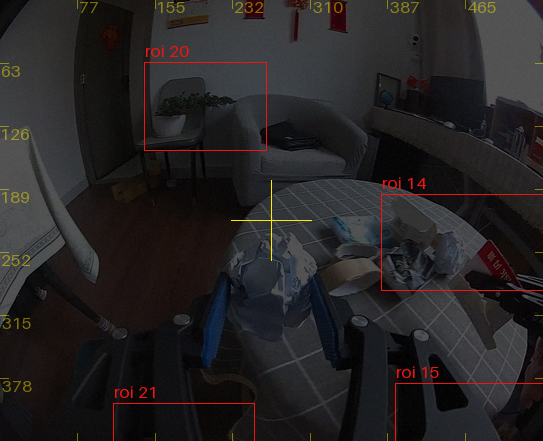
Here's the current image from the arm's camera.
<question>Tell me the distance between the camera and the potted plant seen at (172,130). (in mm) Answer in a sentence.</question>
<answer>I'd say 1177 millimeters.</answer>
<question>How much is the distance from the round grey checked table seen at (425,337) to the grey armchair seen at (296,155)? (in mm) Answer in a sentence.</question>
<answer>My estimate is 1114 millimeters.</answer>
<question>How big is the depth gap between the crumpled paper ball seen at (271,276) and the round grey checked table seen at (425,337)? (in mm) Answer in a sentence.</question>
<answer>The crumpled paper ball seen at (271,276) sits 47 millimeters further back.</answer>
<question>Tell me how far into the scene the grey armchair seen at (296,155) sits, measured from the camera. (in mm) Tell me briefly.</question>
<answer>1102 millimeters or so.</answer>
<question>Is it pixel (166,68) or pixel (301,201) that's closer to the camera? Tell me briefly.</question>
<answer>pixel (301,201)</answer>
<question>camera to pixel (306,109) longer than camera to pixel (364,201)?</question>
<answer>Yes</answer>
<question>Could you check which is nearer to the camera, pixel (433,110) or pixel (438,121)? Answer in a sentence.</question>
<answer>It's pixel (438,121).</answer>
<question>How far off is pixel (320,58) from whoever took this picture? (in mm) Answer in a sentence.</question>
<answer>It's about 1254 millimeters away.</answer>
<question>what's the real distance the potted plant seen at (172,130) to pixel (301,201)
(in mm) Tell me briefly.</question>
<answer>Straight line: 1187 millimeters.</answer>
